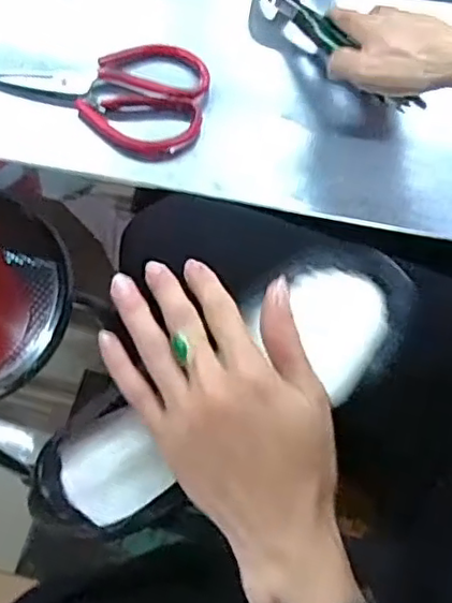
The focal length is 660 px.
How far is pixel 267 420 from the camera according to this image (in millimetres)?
311

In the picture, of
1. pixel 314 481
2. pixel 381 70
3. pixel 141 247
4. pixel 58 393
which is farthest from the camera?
pixel 58 393

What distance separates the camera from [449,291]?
54.9 cm

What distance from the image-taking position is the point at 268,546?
0.312 meters

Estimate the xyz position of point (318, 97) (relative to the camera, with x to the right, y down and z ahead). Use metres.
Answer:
(0.078, -0.176, 0.559)

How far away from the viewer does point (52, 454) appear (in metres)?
0.343

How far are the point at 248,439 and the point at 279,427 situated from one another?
0.050ft

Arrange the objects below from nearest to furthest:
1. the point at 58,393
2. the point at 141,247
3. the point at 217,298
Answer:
the point at 217,298, the point at 141,247, the point at 58,393

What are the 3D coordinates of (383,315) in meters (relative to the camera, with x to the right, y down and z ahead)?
(0.090, 0.007, 0.394)

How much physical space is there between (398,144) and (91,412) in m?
0.351

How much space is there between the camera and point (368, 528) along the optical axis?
561mm

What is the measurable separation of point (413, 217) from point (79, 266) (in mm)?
706

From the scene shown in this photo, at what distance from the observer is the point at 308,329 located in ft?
1.263

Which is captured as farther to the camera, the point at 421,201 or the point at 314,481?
the point at 421,201

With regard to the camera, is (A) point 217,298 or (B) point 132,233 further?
(B) point 132,233

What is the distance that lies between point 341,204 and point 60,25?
308 millimetres

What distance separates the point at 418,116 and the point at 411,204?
82 millimetres

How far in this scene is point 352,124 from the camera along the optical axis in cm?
55.8

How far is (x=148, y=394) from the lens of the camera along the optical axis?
0.336m

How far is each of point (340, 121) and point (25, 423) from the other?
0.901 metres

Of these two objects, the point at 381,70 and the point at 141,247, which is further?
the point at 141,247

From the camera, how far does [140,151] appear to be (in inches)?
21.29

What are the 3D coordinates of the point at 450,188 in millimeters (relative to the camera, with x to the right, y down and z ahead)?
(178, -92, 540)
